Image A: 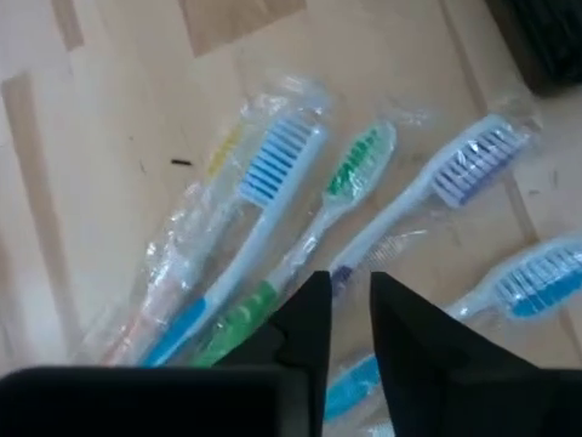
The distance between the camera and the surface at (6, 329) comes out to 167mm.
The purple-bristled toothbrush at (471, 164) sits 119mm from the camera.
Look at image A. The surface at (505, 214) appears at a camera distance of 121mm.
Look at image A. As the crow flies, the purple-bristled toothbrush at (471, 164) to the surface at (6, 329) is 190mm.
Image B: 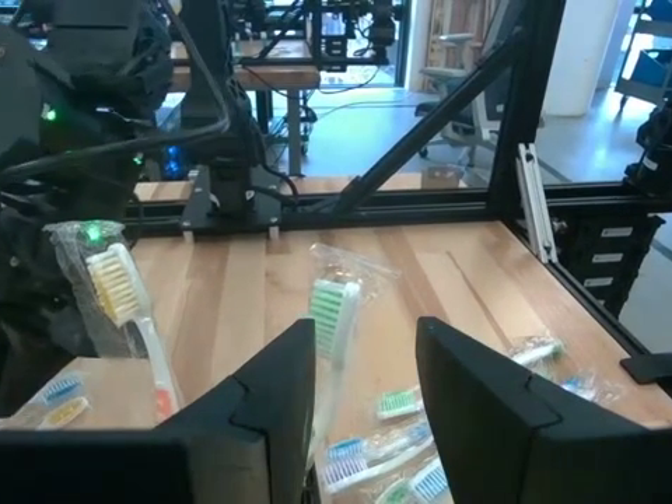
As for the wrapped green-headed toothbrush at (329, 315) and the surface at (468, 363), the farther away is the wrapped green-headed toothbrush at (329, 315).
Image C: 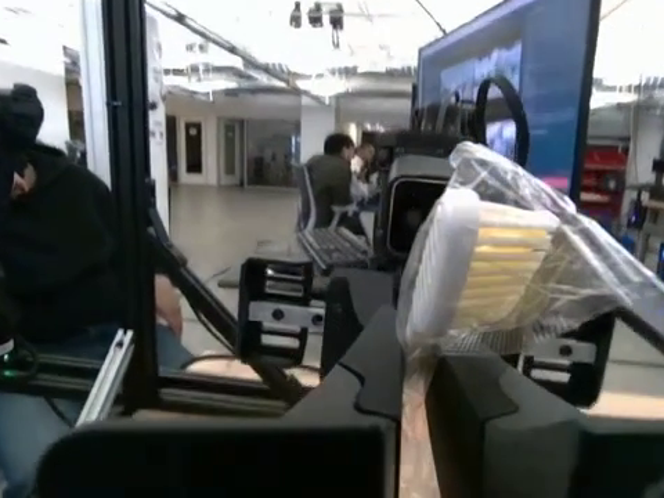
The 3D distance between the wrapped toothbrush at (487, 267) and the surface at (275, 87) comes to 5451mm.
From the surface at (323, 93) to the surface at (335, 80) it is 196mm.
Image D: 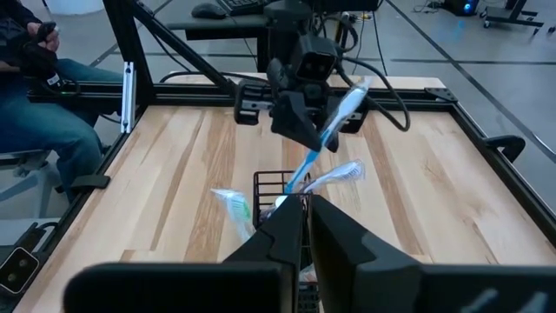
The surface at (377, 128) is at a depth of 626mm.
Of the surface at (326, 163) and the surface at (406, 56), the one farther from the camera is the surface at (406, 56).
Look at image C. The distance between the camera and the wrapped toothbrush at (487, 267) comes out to 76mm.
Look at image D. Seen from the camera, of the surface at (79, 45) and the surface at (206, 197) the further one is the surface at (79, 45).
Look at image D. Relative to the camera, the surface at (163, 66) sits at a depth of 2531mm.
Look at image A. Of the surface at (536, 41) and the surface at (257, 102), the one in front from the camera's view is the surface at (536, 41).
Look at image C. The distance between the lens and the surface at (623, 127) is 4586mm.
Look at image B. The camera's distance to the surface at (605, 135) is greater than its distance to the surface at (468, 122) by 1367mm.
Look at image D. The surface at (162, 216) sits 439mm from the camera.
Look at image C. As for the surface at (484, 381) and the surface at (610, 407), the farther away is the surface at (610, 407).
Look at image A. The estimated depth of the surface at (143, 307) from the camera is 151mm.
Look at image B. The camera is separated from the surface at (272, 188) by 585mm.
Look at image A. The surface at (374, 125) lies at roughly 133mm from the camera.
